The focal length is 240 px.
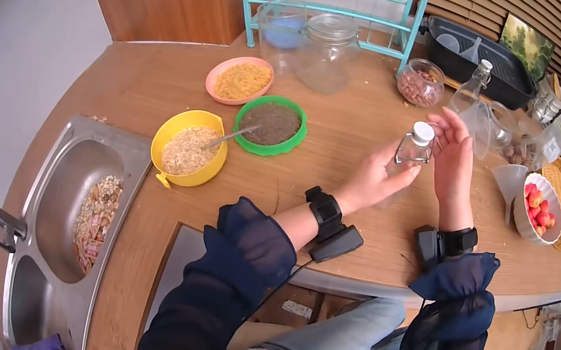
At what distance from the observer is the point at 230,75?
1.574 feet

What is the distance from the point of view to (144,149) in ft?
1.361

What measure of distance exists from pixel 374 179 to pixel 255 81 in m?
0.310

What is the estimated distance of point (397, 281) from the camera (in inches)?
11.92

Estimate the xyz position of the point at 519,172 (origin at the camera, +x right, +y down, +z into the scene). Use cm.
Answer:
(45.5, 0.4, 30.0)

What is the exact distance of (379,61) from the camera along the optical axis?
53.0 centimetres

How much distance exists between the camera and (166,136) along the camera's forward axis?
389mm

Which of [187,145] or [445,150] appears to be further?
[187,145]

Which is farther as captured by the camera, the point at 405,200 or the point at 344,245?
the point at 405,200

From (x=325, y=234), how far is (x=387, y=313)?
390 mm

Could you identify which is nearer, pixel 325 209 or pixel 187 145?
pixel 325 209

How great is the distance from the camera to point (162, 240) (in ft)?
1.129

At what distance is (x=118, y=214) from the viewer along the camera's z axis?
0.353 metres

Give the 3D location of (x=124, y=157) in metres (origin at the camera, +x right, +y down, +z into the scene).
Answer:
(-0.319, -0.030, 0.420)

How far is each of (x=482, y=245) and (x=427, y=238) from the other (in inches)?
6.51

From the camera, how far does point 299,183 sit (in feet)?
1.256

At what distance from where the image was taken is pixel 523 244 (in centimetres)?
28.7

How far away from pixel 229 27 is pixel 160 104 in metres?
0.266

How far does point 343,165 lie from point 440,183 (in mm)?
161

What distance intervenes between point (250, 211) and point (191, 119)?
0.219 meters

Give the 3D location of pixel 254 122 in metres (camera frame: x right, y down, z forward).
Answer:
(-0.047, -0.093, 0.429)
